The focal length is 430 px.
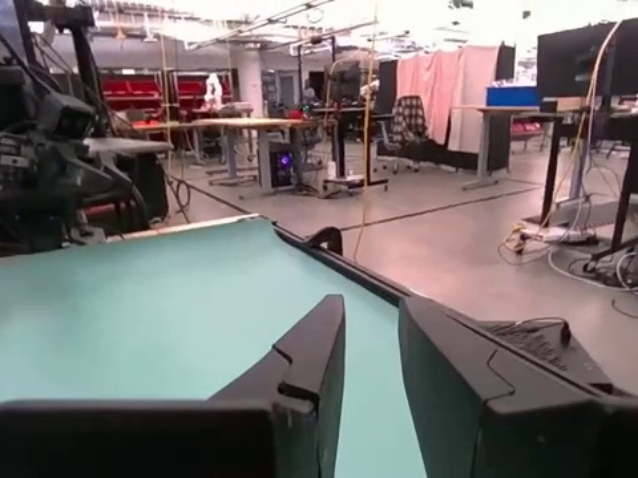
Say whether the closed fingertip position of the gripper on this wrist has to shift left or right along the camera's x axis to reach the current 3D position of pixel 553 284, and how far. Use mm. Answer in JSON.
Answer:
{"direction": "right", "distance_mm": 1283}

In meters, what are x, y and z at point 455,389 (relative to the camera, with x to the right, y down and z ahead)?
(0.023, 0.026, 0.073)

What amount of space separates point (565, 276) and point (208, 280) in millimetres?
2418

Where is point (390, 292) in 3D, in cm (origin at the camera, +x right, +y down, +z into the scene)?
(8.8, 6.7, 53.0)

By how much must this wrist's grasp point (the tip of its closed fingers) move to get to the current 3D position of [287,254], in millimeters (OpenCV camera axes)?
(-62, 5, 575)

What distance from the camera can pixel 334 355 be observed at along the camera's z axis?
78 mm

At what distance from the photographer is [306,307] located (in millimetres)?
519

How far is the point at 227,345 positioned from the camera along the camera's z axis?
0.45m

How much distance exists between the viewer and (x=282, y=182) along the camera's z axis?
185.52 inches

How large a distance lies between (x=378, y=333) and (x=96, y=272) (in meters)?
0.42

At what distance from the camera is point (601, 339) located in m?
1.81

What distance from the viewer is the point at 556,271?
248.5 centimetres

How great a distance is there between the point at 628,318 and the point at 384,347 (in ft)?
6.88

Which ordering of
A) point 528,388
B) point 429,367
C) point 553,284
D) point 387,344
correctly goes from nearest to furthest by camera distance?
point 528,388
point 429,367
point 387,344
point 553,284

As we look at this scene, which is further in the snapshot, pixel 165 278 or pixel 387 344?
pixel 165 278

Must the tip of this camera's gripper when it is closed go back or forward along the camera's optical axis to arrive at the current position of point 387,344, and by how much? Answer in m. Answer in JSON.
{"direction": "forward", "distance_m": 0.325}

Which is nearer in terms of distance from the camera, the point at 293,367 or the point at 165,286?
the point at 293,367

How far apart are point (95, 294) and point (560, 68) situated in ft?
9.42

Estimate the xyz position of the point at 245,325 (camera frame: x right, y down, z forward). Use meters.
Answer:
(-0.082, 0.097, 0.482)

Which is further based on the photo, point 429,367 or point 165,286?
point 165,286

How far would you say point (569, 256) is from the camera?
269.8 cm

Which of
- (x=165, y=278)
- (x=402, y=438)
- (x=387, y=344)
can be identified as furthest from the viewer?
(x=165, y=278)

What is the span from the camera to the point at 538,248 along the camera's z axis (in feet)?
9.28

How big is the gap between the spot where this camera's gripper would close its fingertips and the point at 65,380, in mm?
392

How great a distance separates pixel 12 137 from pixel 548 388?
0.57m

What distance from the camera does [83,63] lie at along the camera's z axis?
4.320 ft

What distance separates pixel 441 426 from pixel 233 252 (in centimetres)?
63.3
